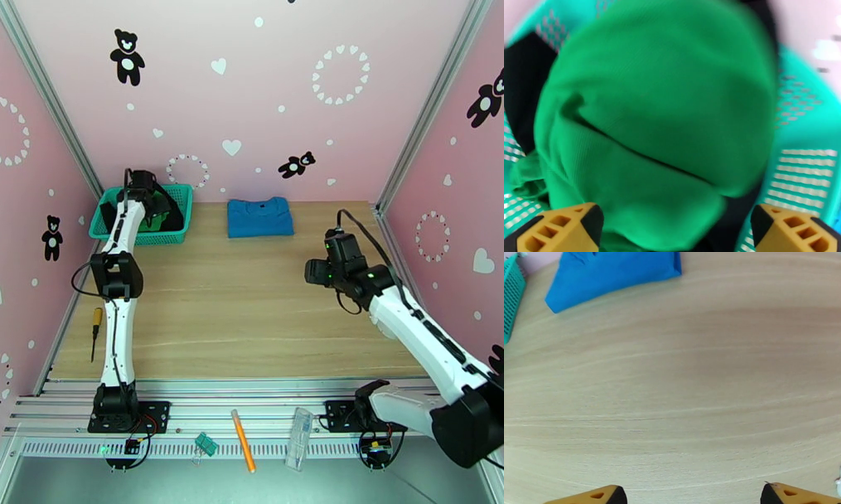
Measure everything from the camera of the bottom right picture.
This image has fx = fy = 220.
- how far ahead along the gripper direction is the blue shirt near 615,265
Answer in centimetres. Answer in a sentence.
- Along the gripper's pointing direction, the blue shirt near 615,265 lies ahead of the fingertips by 31.5 centimetres.
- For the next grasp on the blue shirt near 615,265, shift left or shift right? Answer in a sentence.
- To reach the blue shirt near 615,265, the hand has to go left.
